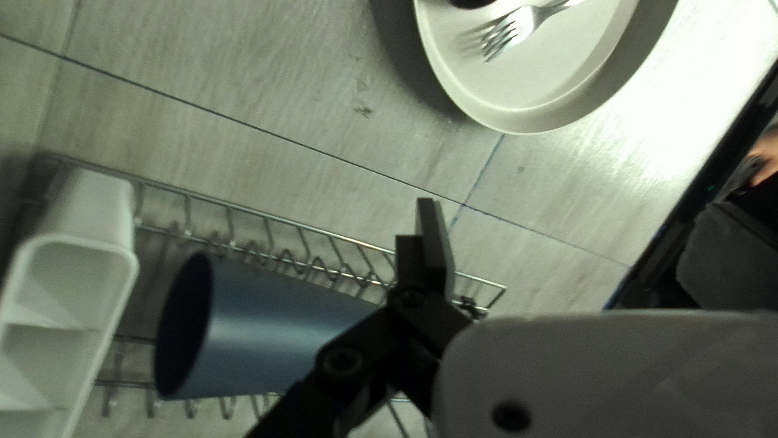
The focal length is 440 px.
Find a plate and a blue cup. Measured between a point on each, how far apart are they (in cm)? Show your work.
Plate: at (525, 93), depth ≈ 36.8 cm
Blue cup: at (249, 323), depth ≈ 25.9 cm
Difference in the image plane ≈ 25.9 cm
Depth difference = 36.8 − 25.9 = 10.9 cm
Distance = √(difference in the image plane² + depth difference²) = √(25.9² + 10.9²) = 28.1 cm
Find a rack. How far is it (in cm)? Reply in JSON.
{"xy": [190, 222], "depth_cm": 30.3}
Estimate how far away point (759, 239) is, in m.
0.122
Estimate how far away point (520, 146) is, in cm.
39.6
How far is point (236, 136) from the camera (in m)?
0.292
